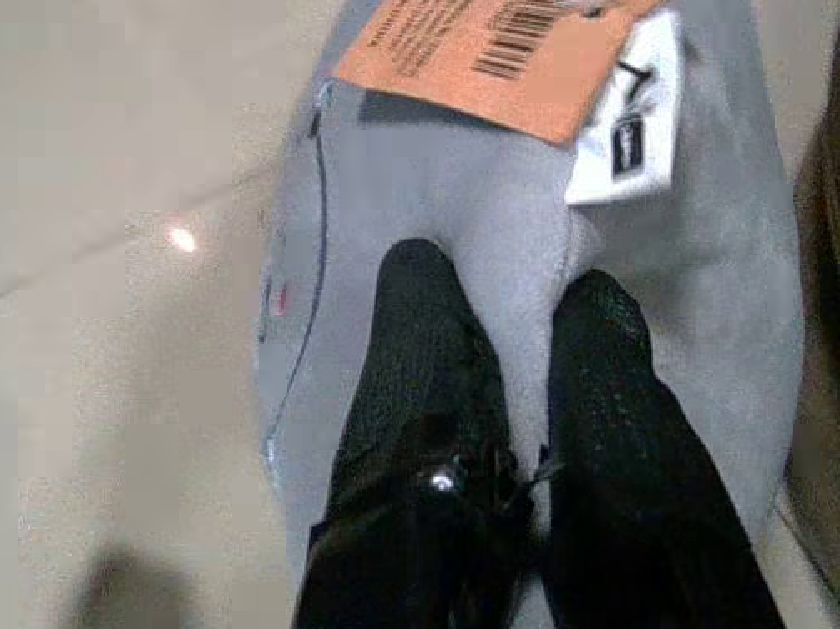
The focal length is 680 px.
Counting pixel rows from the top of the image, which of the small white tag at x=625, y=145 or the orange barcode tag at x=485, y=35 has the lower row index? the orange barcode tag
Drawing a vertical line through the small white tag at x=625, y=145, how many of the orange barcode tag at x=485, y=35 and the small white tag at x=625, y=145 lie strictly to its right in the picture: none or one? none
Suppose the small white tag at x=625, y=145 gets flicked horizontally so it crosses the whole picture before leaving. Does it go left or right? left
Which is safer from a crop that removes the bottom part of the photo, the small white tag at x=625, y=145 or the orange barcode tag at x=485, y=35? the orange barcode tag
